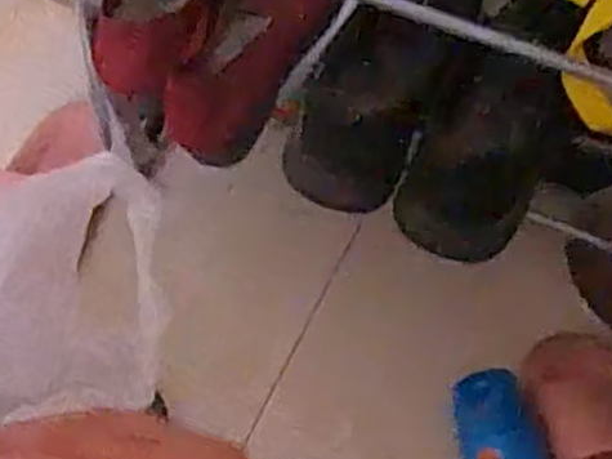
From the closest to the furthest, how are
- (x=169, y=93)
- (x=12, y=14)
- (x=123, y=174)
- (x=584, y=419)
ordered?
(x=123, y=174) < (x=169, y=93) < (x=584, y=419) < (x=12, y=14)

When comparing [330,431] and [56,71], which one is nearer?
[330,431]

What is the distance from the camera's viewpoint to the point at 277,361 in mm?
793

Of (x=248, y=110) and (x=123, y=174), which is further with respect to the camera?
(x=248, y=110)

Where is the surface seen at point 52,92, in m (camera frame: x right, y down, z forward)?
(-0.294, -0.159, 1.034)

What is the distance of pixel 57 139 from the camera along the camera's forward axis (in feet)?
3.15

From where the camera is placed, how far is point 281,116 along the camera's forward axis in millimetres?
706

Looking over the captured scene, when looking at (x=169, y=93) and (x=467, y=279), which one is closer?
(x=169, y=93)

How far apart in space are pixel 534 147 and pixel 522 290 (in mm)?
169

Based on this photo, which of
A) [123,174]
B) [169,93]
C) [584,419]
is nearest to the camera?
[123,174]

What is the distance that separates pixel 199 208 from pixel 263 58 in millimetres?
155

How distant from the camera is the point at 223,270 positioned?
0.79m

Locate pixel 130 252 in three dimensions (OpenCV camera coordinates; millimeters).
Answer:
(-84, 11, 431)

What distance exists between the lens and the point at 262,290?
0.80 m

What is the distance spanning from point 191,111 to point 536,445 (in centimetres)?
37.6

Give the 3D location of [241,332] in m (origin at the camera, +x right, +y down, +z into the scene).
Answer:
(-0.057, 0.090, 0.791)

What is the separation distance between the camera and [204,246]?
78.8 centimetres

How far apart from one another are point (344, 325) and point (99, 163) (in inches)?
16.48

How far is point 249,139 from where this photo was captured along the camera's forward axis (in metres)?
0.71

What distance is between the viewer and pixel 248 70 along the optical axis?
0.70 m

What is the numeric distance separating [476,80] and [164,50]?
0.24 metres

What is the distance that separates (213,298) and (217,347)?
0.141 ft

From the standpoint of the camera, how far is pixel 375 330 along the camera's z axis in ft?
2.61
